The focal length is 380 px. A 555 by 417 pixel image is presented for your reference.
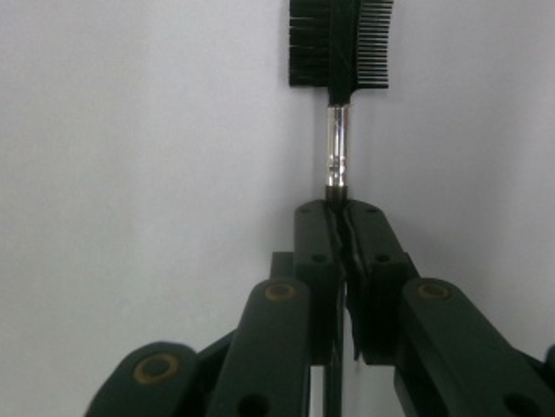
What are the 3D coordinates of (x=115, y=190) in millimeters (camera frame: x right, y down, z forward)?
(-52, -6, 125)

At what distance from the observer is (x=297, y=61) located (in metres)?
0.093

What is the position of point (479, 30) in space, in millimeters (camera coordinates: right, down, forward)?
(63, -55, 112)

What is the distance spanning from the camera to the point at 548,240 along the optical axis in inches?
5.22

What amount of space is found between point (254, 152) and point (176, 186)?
0.028 metres

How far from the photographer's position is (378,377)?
0.141m

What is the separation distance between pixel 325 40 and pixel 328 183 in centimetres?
3.7

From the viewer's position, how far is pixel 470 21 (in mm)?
111

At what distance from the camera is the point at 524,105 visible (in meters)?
0.119

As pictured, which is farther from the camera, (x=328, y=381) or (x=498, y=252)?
(x=498, y=252)

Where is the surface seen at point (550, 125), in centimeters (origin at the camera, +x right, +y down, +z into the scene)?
(9.2, -2.8, 12.1)

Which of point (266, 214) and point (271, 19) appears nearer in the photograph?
point (271, 19)

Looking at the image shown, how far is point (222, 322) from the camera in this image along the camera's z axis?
0.142 m

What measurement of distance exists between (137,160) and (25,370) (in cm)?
9.2

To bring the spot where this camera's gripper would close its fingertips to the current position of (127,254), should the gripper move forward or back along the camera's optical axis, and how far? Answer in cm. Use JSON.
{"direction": "forward", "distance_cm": 1.9}

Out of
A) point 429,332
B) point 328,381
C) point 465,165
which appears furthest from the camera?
point 465,165

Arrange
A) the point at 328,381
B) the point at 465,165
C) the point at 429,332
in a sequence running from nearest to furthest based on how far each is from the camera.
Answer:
the point at 429,332
the point at 328,381
the point at 465,165

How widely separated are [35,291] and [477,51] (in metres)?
0.167

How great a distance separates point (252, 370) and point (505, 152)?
11.5cm

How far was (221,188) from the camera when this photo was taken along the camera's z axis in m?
0.127

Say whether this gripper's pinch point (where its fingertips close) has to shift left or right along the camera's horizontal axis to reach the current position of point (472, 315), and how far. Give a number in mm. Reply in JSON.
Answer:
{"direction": "right", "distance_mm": 18}

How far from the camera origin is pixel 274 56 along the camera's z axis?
0.110 metres

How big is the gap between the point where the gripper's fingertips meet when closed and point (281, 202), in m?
0.024

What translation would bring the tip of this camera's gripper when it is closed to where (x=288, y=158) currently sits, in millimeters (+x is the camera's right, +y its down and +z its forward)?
(-13, -24, 12)

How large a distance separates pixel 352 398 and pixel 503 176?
0.100m

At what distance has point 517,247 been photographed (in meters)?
0.133

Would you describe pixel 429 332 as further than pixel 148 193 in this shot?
No
